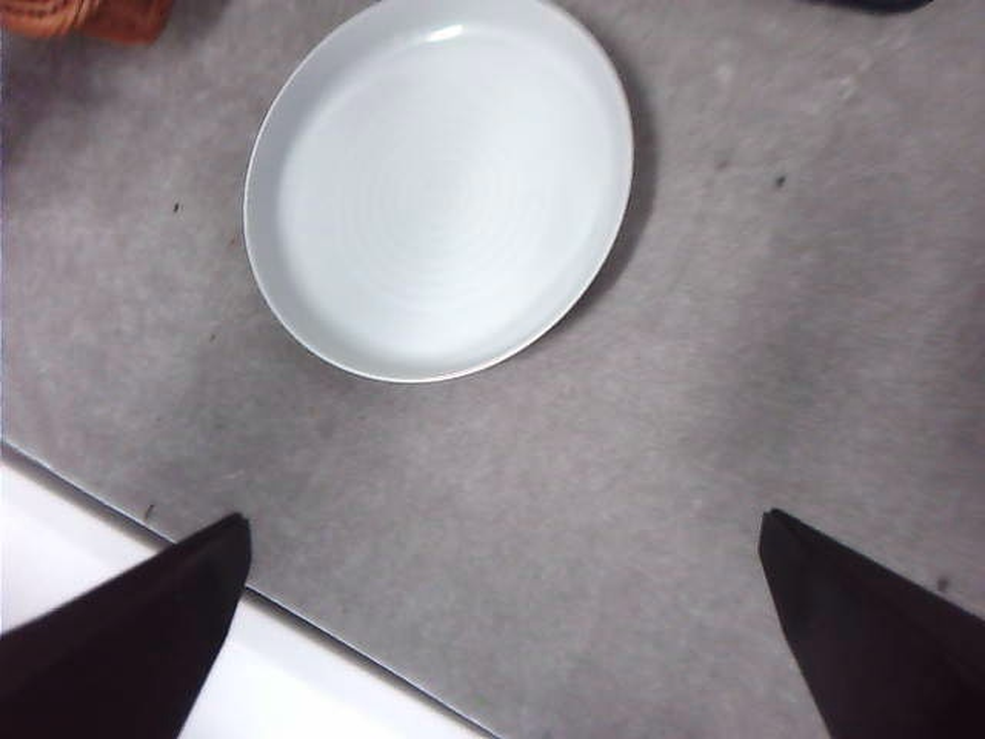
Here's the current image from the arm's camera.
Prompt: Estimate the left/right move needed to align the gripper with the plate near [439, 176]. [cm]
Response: Just about 3.1 cm left.

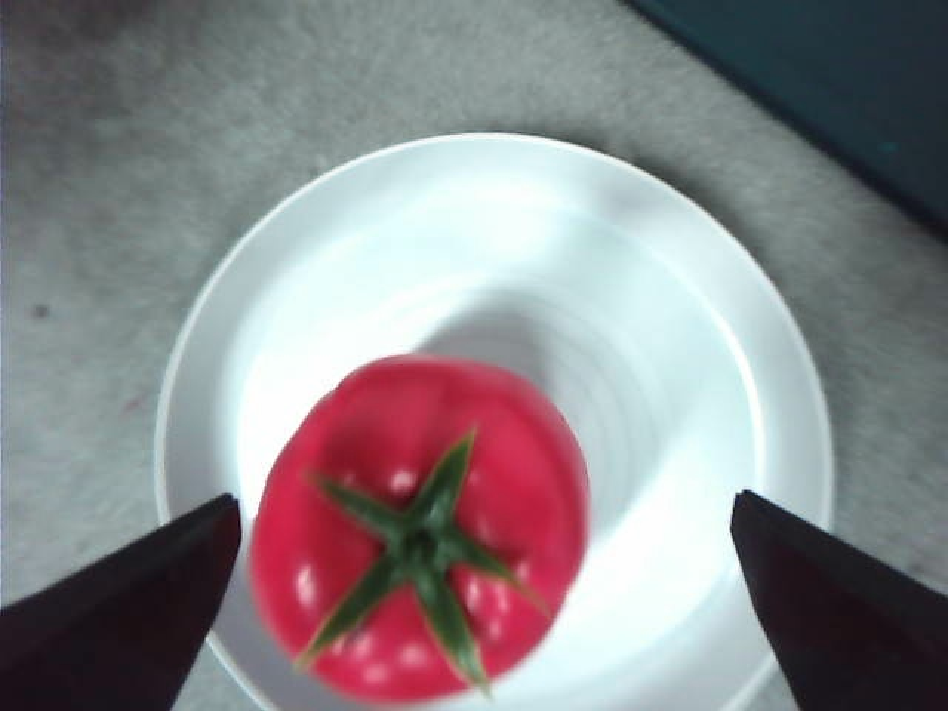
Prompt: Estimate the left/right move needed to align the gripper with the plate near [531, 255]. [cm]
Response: Just about 1.2 cm right.

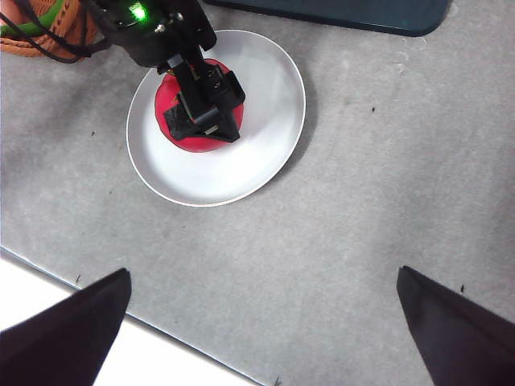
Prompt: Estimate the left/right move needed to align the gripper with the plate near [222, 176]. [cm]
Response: Just about 4.0 cm left.

